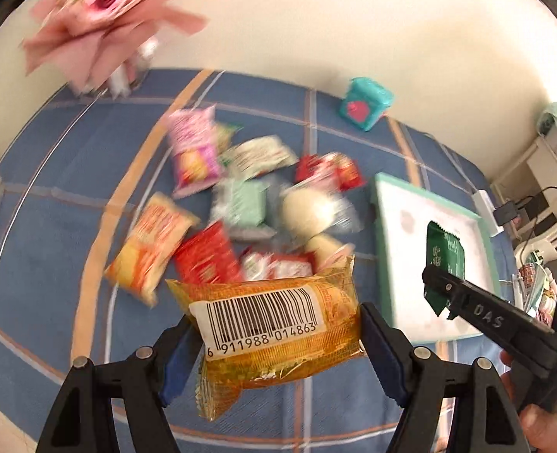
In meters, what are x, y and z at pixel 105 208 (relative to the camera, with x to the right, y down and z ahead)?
(-0.206, -0.026, 0.229)

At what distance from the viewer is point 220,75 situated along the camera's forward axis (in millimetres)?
417

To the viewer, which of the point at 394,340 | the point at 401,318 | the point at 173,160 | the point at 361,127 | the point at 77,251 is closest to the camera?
the point at 394,340

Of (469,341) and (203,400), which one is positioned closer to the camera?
(203,400)

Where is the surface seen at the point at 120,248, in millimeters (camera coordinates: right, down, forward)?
(-169, 21, 213)

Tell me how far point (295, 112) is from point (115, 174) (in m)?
0.308

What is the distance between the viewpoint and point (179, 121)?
0.244 metres

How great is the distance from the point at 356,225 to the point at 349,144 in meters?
0.177

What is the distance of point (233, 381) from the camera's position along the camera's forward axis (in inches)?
3.08

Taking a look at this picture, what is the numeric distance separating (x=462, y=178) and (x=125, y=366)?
67.9 centimetres

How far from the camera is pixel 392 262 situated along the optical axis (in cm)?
28.1

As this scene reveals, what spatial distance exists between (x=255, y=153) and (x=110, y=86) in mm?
316

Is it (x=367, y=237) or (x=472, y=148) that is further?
(x=472, y=148)

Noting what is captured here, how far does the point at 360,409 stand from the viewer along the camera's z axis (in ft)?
0.601

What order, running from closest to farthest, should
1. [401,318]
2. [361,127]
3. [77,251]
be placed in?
1. [77,251]
2. [401,318]
3. [361,127]

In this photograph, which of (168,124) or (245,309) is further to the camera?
(168,124)

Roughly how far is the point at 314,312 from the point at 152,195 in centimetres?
23.9

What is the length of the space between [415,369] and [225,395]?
76 millimetres

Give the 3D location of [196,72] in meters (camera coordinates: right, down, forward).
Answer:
(-0.174, -0.331, 0.409)

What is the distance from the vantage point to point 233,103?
1.203 feet

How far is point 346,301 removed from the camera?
0.331ft

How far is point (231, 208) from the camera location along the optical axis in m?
0.237

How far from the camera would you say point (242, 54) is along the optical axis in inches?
15.68
